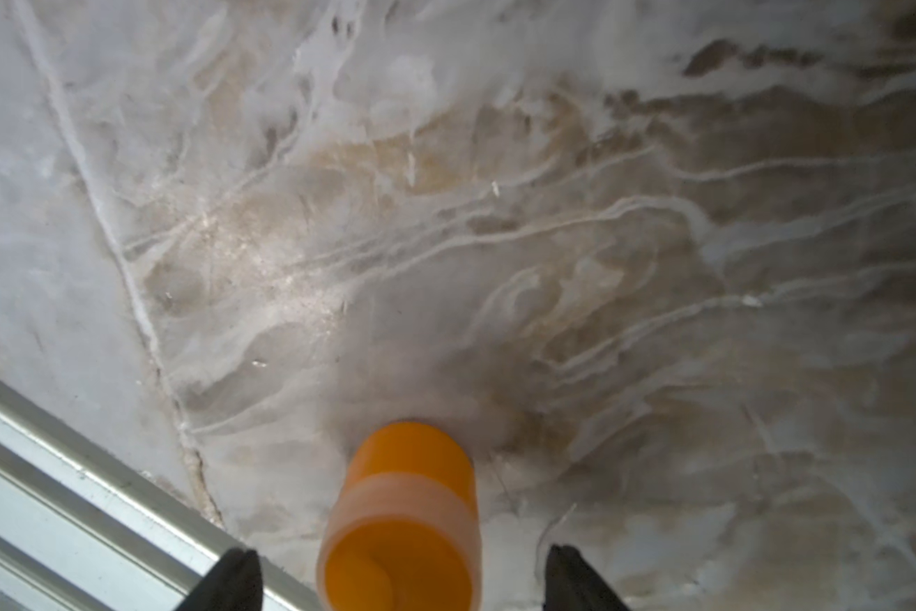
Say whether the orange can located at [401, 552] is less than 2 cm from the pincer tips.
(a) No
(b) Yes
(b)
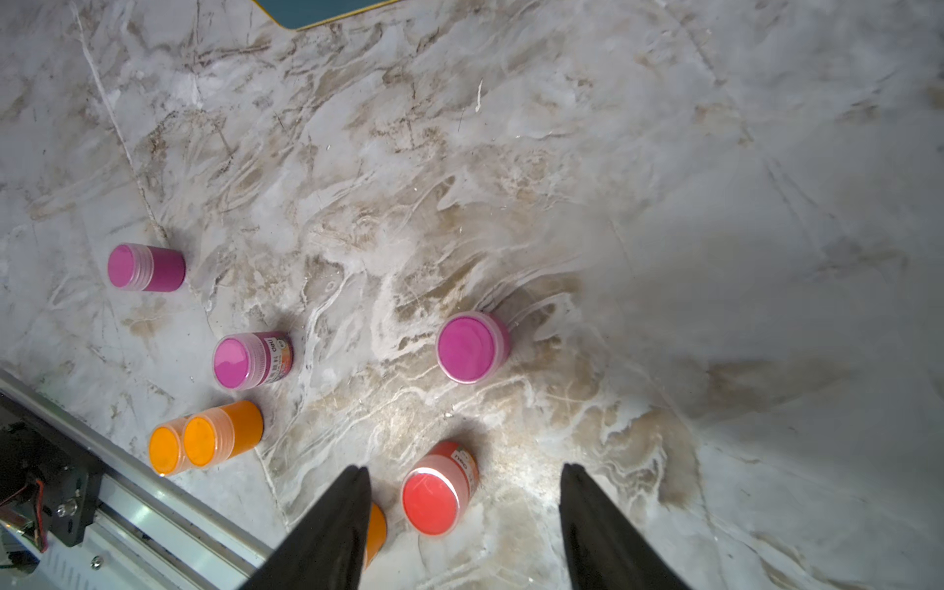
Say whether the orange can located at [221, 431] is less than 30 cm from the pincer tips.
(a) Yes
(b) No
(a)
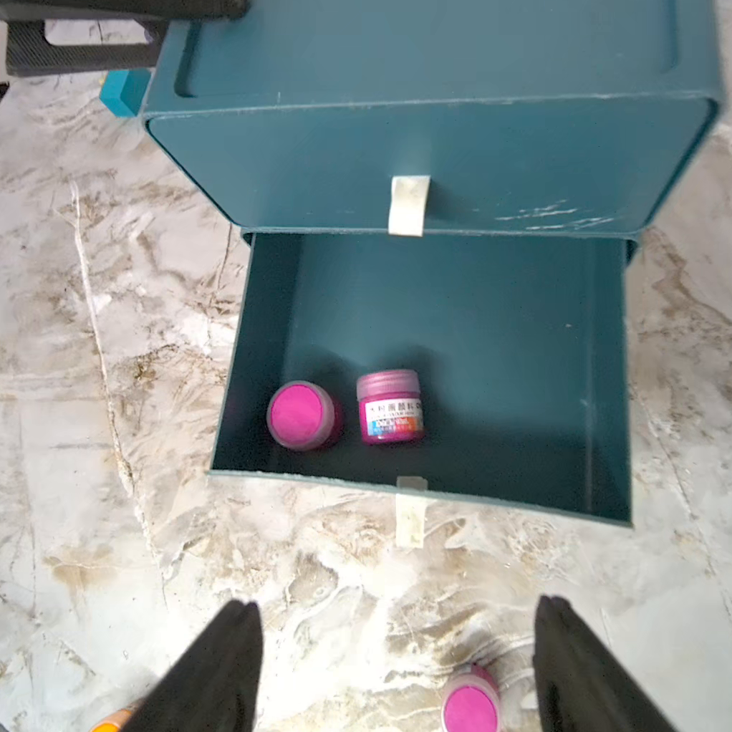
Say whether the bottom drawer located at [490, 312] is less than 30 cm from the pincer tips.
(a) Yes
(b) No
(a)
